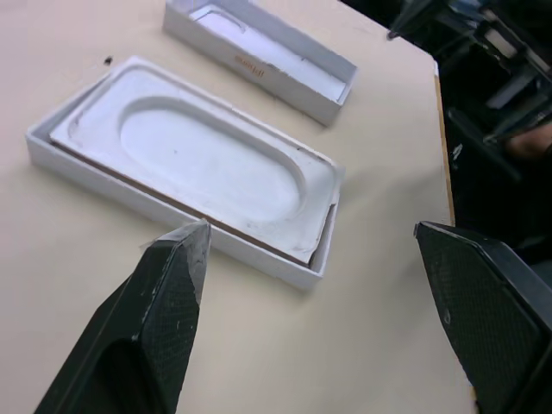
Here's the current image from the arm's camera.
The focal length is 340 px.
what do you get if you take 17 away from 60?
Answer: 43
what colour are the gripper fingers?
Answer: the gripper fingers are black.
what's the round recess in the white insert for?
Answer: the recess in the insert isn't round, it's a long oval shape.
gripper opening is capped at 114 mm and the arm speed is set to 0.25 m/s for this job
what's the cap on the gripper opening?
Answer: 114 mm
How far back from the lens is the point at column 148, row 95? Measure in mm. No need to be exact. Reply in plain English.
Answer: About 199 mm from the camera.
Length of the straight line joining the point at column 286, row 75 and the white rounded-corner insert at column 208, row 154? Measure in mm. No need to be exact. Reply in plain English.
Answer: Close to 119 mm.
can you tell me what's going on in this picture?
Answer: a black two-fingered gripper is over a pale tabletop with an open box holding a molded insert, and another open box part lies further back.
